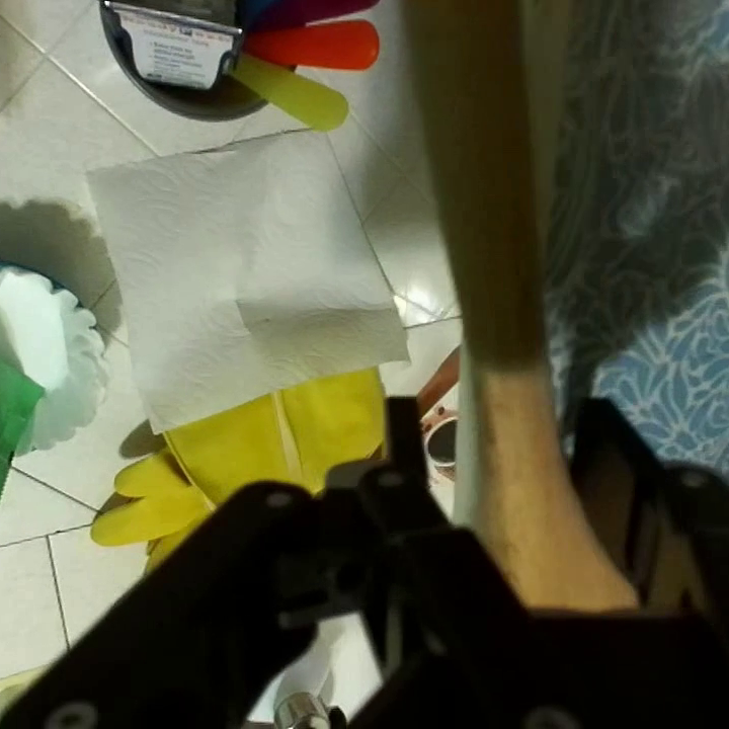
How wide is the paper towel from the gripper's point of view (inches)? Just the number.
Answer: 6.9
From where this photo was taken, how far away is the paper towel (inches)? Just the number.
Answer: 20.2
